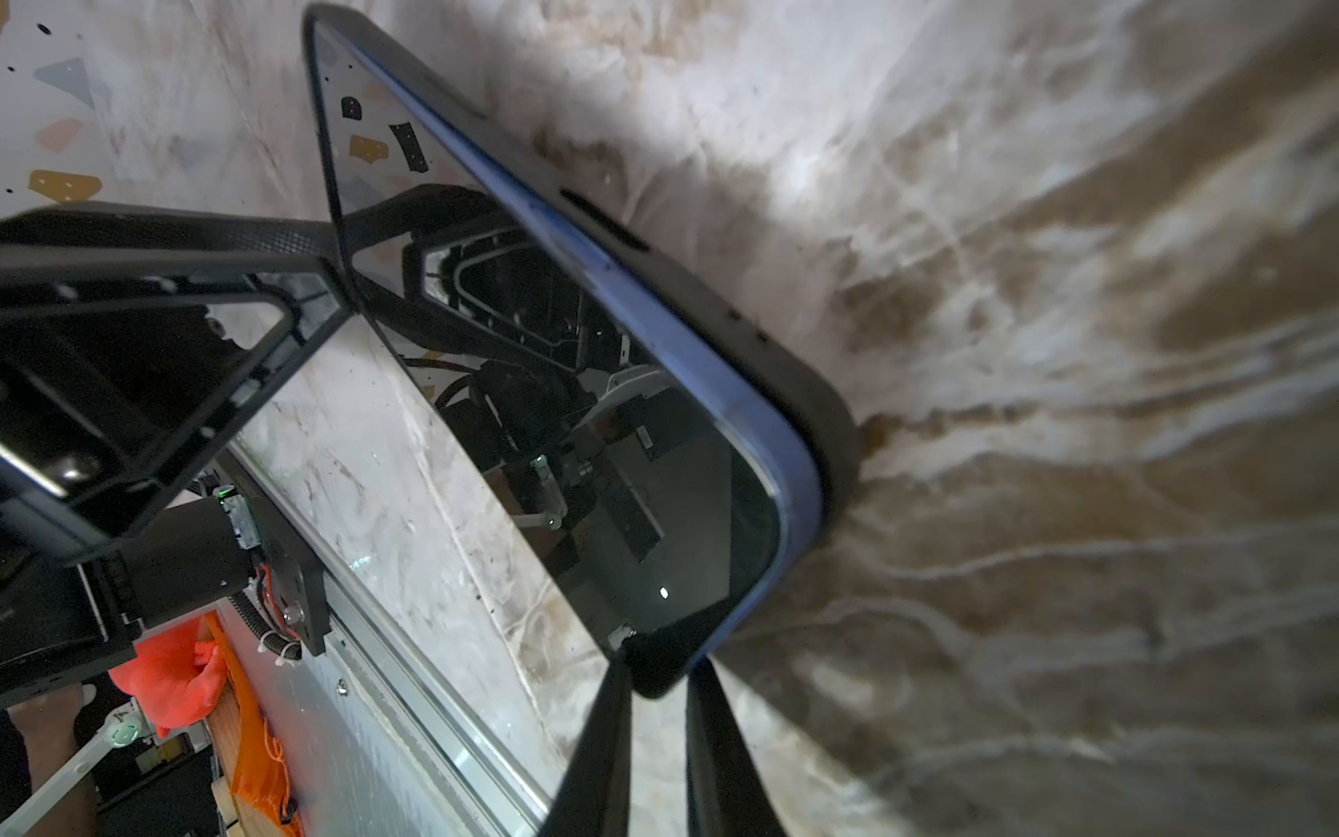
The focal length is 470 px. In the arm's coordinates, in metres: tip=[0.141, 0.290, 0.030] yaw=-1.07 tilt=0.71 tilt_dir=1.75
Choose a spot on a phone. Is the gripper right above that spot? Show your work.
Phone: pixel (602, 381)
Spot straight below the gripper: (656, 683)
Gap right in the picture ≈ -0.006 m
Gap up in the picture ≈ 0.058 m
Picture right, in the arm's axes = (cos(yaw), sin(yaw)) = (cos(-1.07), sin(-1.07)) = (0.480, -0.877)
Picture up, in the arm's axes = (-sin(yaw), cos(yaw)) = (0.877, 0.480)
Move = gap right · picture right + gap up · picture up = -0.006 · (0.480, -0.877) + 0.058 · (0.877, 0.480) = (0.048, 0.033) m
New position = tip + move = (0.141, 0.290) + (0.048, 0.033) = (0.189, 0.323) m
Length of the move = √(0.048² + 0.033²) = 0.058 m
Lined up (within 0.02 m)? 0.058 ≥ 0.02, so no
